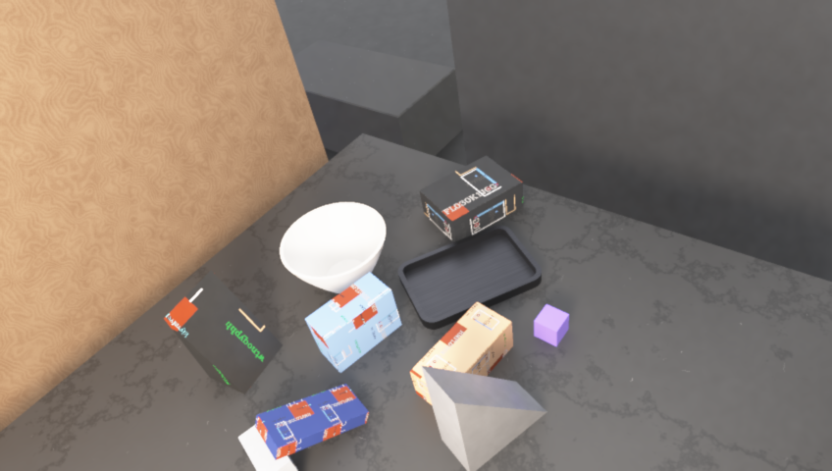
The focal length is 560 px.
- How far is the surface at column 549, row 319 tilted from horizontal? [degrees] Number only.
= 0
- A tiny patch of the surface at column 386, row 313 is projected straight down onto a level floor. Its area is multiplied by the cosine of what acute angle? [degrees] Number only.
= 90
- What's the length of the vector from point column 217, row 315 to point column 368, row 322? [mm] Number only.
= 175
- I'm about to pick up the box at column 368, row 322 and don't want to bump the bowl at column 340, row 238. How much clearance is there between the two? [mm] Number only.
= 11
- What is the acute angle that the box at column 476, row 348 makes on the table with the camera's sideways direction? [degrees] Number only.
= 47
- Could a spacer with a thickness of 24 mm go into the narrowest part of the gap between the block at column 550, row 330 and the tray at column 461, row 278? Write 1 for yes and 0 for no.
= 1
